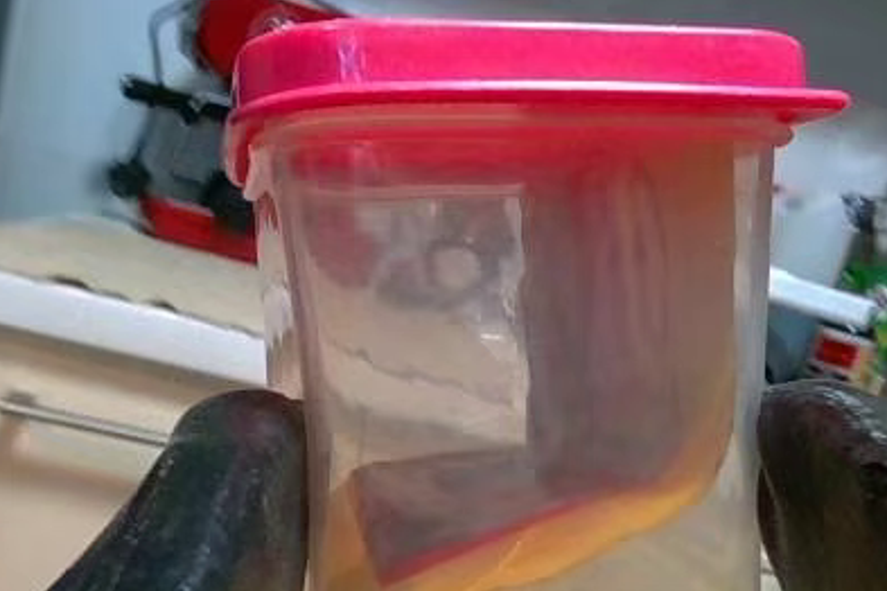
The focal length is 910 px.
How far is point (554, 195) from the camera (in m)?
0.093
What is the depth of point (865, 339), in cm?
100.8
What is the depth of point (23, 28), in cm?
107.7
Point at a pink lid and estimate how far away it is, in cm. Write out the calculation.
Pixel: (520, 59)
Opposite edges: (234, 90), (799, 56)
Span in the image = √((799 - 234)² + (90 - 56)²) = 566 px
True span ≈ 5.7 cm
Distance from the camera = focal length · true span / span in the image = 910 · 5.7 / 566 = 9.2 cm
